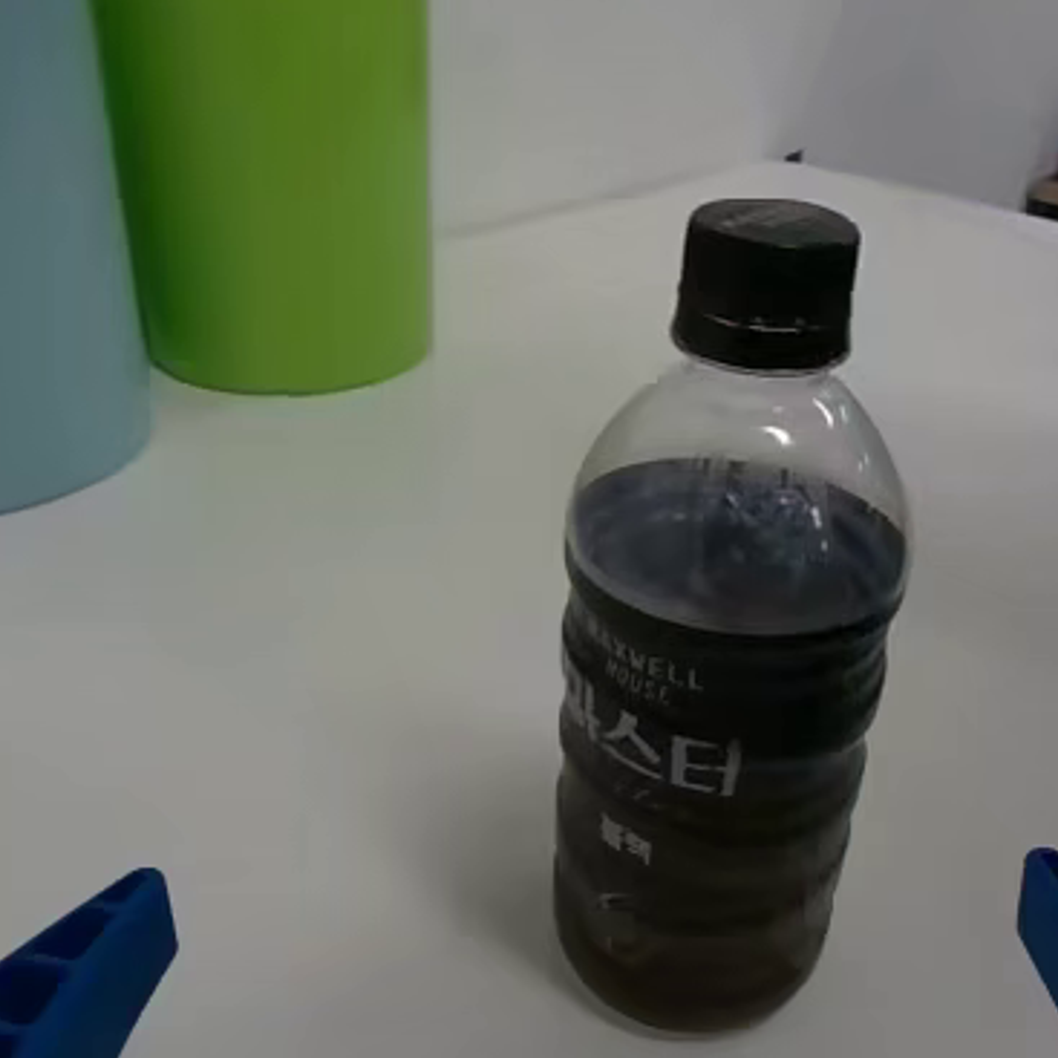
In reality, the bottle is 6.3 cm wide.
Looking through the camera, the green bin is about 48.0 cm away.
